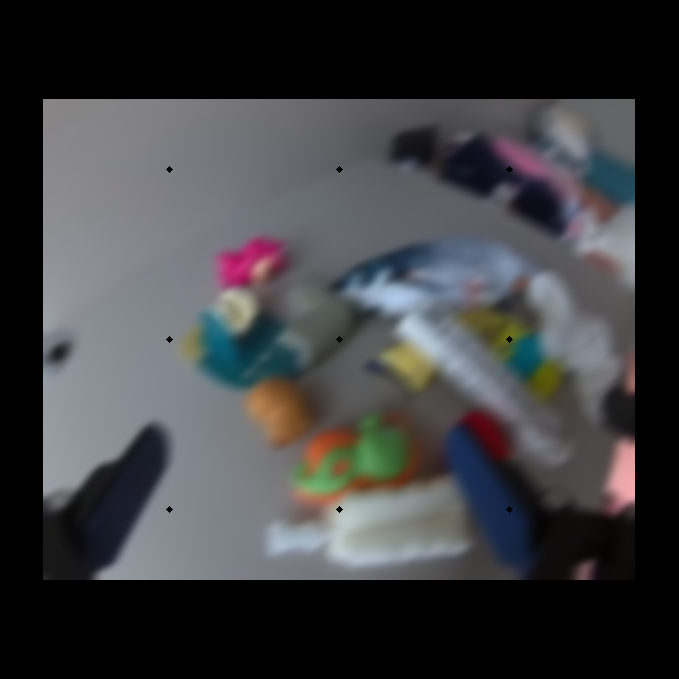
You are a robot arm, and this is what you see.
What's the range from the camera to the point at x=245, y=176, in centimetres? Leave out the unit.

37.9

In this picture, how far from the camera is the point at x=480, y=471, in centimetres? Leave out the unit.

8.6

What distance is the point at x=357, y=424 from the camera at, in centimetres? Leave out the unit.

23.4

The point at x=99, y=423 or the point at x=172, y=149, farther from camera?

point at x=172, y=149

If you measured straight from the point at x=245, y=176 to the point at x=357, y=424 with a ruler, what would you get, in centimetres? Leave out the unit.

32.7

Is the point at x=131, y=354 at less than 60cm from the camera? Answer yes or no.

Yes.

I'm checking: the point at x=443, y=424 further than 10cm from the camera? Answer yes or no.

Yes.

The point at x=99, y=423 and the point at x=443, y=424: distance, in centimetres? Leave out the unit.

26.7

